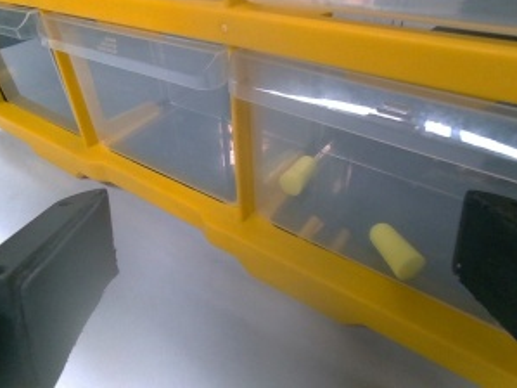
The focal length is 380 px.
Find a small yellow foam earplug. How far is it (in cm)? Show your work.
Position in the image: (403, 257)
Opposite edges: (371, 228), (415, 272)
Size in pixels = sqrt((415 - 371)^2 + (272 - 228)^2) = 62 px
Real size ≈ 2.3 cm
Depth = focal length * real size / size in pixels = 380 * 2.3 / 62 = 14.1 cm
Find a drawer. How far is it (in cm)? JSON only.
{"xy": [2, 23], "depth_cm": 20.1}
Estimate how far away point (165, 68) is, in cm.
14.3
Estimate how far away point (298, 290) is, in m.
0.16
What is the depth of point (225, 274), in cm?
18.2
